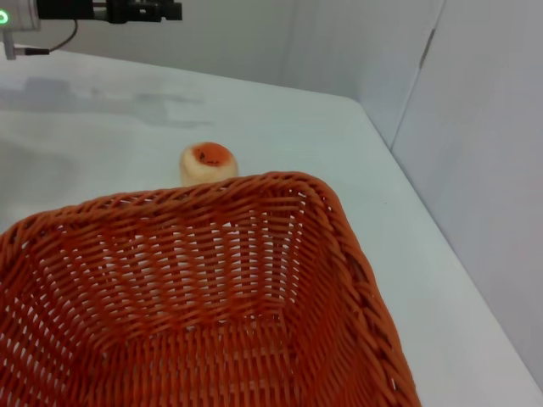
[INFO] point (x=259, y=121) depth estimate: 758 millimetres
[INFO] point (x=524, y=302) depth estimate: 445 millimetres
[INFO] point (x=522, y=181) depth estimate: 459 millimetres
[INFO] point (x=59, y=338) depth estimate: 335 millimetres
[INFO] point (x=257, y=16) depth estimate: 1079 millimetres
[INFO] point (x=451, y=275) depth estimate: 532 millimetres
